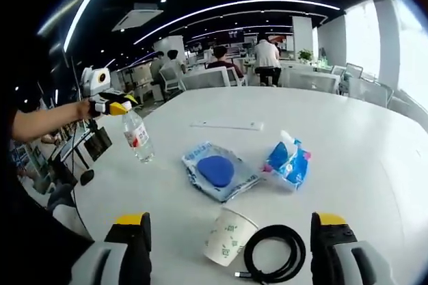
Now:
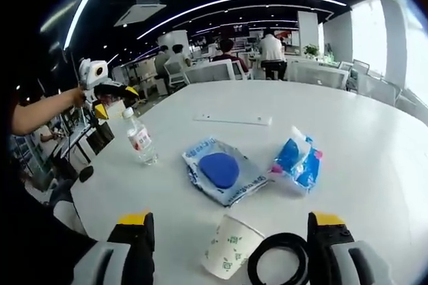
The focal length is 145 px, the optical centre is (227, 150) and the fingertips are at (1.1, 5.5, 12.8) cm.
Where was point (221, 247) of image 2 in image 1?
[220, 236]
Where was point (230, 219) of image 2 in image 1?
[227, 211]
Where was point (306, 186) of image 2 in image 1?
[295, 183]
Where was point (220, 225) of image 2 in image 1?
[218, 217]
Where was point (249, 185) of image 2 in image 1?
[243, 183]
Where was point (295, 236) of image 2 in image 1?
[286, 227]
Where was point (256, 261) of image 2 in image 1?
[251, 250]
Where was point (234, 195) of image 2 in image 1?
[230, 192]
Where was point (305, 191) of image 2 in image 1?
[293, 187]
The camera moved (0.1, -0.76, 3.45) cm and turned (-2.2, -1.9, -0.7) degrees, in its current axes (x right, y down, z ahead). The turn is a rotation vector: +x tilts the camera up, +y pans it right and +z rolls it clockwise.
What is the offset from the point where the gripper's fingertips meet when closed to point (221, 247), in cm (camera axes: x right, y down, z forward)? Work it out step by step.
In image 1: (220, 236)
Lens distortion: too large to triangulate
Estimated depth ≈ 15.4 cm
Right of the camera ≈ -0.7 cm
Down from the camera ≈ 12.4 cm
From the fingertips = (right, down, depth) − fingertips = (-0.7, 12.4, 15.4) − (1.1, 5.5, 12.8) = (-1.8, 6.9, 2.6) cm
If I closed now, would that point be between the fingertips? no
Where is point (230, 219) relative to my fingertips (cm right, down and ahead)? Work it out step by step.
In image 1: (227, 211)
Lens distortion: too large to triangulate
Estimated depth ≈ 17.9 cm
Right of the camera ≈ 0.4 cm
Down from the camera ≈ 9.3 cm
From the fingertips = (right, down, depth) − fingertips = (0.4, 9.3, 17.9) − (1.1, 5.5, 12.8) = (-0.7, 3.8, 5.1) cm
If I closed now, would that point be between the fingertips? no
